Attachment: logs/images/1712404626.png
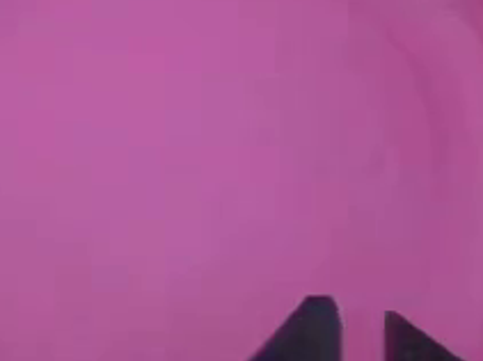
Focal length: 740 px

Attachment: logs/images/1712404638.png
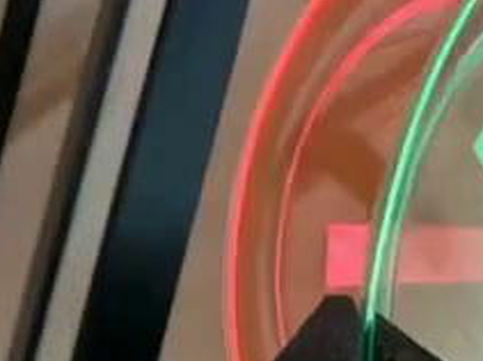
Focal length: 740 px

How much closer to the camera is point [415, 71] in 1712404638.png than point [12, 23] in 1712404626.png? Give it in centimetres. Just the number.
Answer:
4.3
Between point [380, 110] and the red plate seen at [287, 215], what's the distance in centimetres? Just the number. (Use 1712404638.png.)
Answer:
3.0
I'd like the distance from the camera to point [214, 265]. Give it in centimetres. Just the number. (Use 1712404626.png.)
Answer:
17.9
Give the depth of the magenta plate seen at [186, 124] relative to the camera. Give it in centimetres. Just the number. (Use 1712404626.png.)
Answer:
18.8
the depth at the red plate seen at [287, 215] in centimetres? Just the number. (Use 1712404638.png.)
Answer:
14.1
